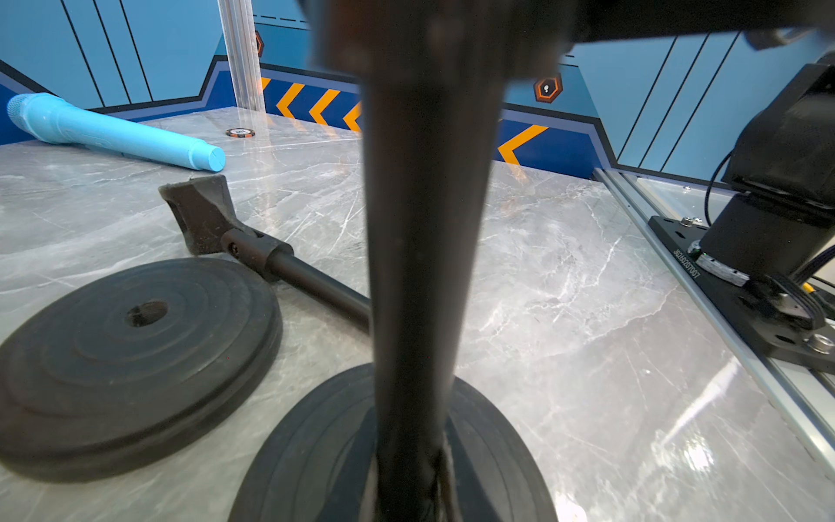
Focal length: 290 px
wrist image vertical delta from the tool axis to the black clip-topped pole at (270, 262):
Up by 0.1 inches.
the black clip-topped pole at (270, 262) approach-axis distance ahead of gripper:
3.9 inches.
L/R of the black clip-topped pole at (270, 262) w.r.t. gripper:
Left.
